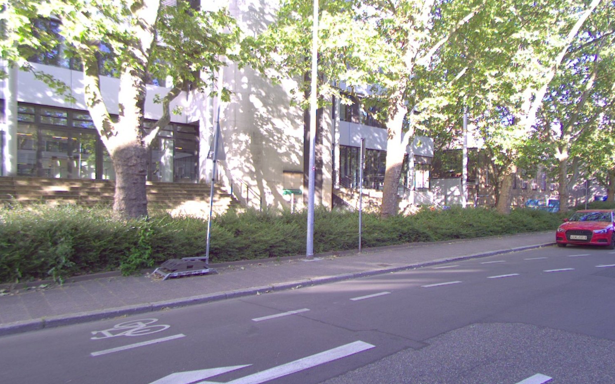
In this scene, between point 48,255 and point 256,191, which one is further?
point 256,191

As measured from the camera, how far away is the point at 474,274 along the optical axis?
886 centimetres

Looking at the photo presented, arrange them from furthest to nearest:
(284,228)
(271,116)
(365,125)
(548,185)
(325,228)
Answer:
(548,185) → (365,125) → (271,116) → (325,228) → (284,228)

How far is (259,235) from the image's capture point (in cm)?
1016

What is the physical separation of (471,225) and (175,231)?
41.1ft

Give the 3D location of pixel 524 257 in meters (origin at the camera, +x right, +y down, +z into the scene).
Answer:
(6.41, 1.85, 12.17)

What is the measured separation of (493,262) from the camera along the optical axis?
35.4ft

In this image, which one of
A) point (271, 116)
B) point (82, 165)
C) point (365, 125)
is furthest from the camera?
point (365, 125)

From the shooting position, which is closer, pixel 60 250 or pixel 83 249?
pixel 60 250

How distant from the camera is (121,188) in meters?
8.39

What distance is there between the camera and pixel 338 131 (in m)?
24.1

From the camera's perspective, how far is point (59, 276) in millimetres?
6959

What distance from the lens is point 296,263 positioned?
973 cm

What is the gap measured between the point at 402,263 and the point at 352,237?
2037 millimetres

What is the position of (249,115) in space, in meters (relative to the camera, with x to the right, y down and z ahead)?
(-2.70, -3.45, 19.15)

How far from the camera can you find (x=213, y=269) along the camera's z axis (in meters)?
8.21

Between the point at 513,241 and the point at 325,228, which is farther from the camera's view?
the point at 513,241

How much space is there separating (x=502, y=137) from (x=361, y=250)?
1004 cm

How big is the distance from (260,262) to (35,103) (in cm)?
1451

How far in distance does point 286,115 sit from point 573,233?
13046 mm

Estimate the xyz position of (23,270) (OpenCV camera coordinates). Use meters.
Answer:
(-4.74, 1.26, 6.73)

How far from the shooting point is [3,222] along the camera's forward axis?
7.09 meters

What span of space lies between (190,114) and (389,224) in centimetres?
1322
